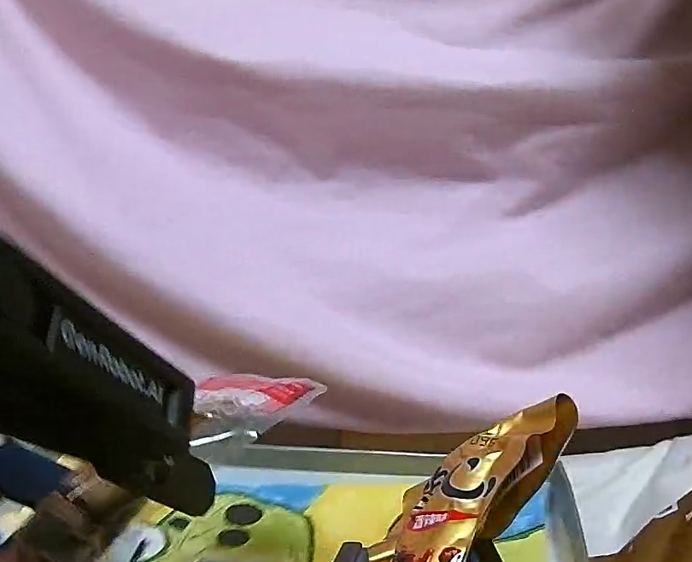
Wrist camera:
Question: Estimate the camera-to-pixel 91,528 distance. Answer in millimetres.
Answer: 175 mm

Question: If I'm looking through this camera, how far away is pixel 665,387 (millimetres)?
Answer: 380 mm

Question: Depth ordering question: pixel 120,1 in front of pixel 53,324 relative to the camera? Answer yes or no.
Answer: no

